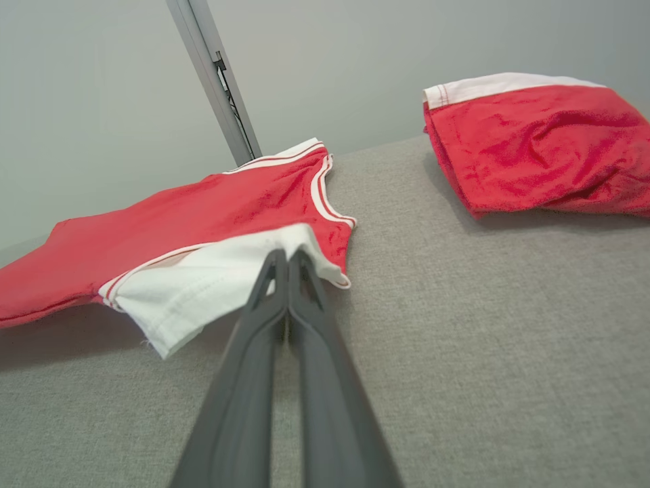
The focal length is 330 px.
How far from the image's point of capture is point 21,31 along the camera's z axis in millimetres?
552

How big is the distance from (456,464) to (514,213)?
6.99 inches

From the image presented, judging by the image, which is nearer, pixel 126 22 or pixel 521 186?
pixel 521 186

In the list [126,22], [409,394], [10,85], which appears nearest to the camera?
[409,394]

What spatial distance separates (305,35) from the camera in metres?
0.582

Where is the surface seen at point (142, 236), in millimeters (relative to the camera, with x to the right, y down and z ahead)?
(-190, -8, 326)

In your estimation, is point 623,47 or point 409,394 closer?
point 409,394

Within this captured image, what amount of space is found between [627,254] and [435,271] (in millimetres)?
110

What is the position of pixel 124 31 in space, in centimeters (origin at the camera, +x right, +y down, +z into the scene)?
(-37.0, -39.4, 56.3)

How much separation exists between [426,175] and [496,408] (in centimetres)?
21.6

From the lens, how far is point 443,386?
174mm

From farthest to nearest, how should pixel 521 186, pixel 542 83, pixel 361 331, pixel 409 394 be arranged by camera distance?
pixel 542 83, pixel 521 186, pixel 361 331, pixel 409 394

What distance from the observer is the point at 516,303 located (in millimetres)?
201

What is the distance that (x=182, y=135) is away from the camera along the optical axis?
0.688m

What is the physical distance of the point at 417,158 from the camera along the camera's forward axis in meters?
0.364

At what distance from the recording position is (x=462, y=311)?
203 mm

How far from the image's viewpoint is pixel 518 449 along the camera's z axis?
150mm

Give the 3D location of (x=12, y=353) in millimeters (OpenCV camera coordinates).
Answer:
(-276, 97, 259)

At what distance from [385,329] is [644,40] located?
75.6 cm

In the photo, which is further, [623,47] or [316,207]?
[623,47]

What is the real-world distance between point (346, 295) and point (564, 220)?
15.9 centimetres

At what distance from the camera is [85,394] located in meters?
0.211

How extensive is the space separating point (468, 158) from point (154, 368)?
0.274 m
